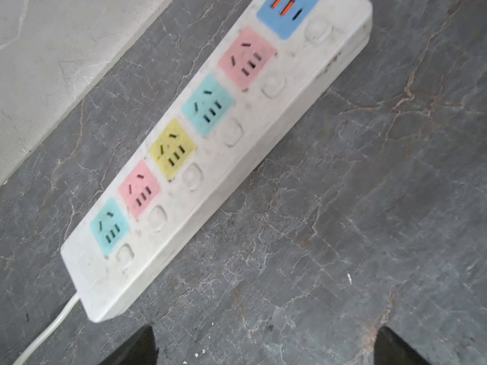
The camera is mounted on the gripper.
### Q: lateral offset of the power strip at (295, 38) from the end effector's fingertips. Reply in plain English.
About 1.6 cm right, I think.

### Approach-axis distance from fingertips to the power strip, please. Reply in plain English.
Around 11.7 cm to go.

